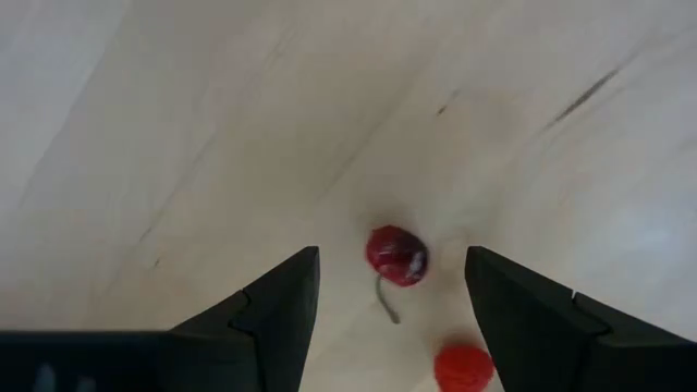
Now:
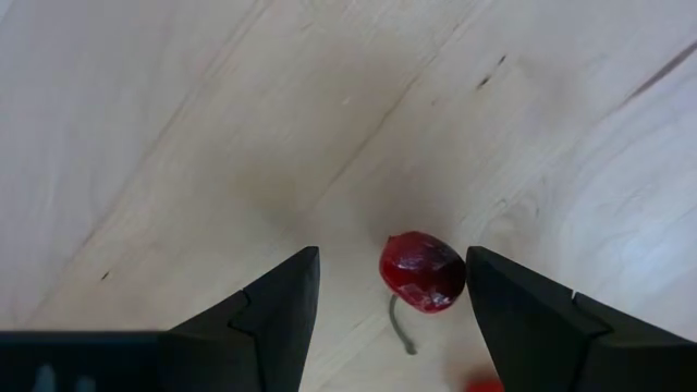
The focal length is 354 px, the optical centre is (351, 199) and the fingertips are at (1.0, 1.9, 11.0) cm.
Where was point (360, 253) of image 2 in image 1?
[350, 242]
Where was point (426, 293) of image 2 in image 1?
[400, 271]
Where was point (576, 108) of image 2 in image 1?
[513, 130]
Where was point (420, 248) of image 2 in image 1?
[395, 238]
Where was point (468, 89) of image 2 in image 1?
[431, 114]
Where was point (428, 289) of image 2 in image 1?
[402, 268]
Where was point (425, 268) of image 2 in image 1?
[399, 252]
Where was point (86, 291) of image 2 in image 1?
[141, 276]
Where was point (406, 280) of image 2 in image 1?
[385, 262]
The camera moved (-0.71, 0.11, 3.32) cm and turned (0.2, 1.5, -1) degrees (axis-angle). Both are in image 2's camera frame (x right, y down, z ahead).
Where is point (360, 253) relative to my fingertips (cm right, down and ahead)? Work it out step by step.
Match in image 1: (350, 242)
Lens distortion: small
Without the rotation = (350, 242) rotated by (-0.2, -1.5, 1) degrees = (340, 243)
Parallax in x = 340 - 360 = -20 px
Pixels from centre = 340 - 351 = -11 px
Depth = (focal length * move right - pixels from centre * move ahead) / parallax = (354 * (-0.71) - (-11) * 3.32) / (-20) = (-251.34 - (-36.52)) / (-20) = -214.82 / (-20) = 10.7 cm
Right of the camera = (x - centre x) * depth / focal length = (360 - 351) * 10.7 / 354 = 0.3 cm
Down from the camera = (y - centre y) * depth / focal length = (253 - 199) * 10.7 / 354 = 1.6 cm
Offset = (right, down, depth) - fingertips = (0.3, 1.6, 10.7) - (1.0, 1.9, 11.0) = (-0.7, -0.3, -0.3) cm
Would the fingertips close on that exact spot? yes
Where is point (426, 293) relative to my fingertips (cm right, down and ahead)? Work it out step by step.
Match in image 1: (400, 271)
Lens distortion: small
Without the rotation = (400, 271) rotated by (-0.2, -1.5, 1) degrees = (389, 273)
Parallax in x = 389 - 426 = -37 px
Pixels from centre = 389 - 351 = 38 px
Depth = (focal length * move right - pixels from centre * move ahead) / parallax = (354 * (-0.71) - 38 * 3.32) / (-37) = (-251.34 - 126.16) / (-37) = -377.5 / (-37) = 10.2 cm
Right of the camera = (x - centre x) * depth / focal length = (426 - 351) * 10.2 / 354 = 2.2 cm
Down from the camera = (y - centre y) * depth / focal length = (293 - 199) * 10.2 / 354 = 2.7 cm
Offset = (right, down, depth) - fingertips = (2.2, 2.7, 10.2) - (1.0, 1.9, 11.0) = (1.2, 0.8, -0.8) cm
Would the fingertips close on that exact spot? yes
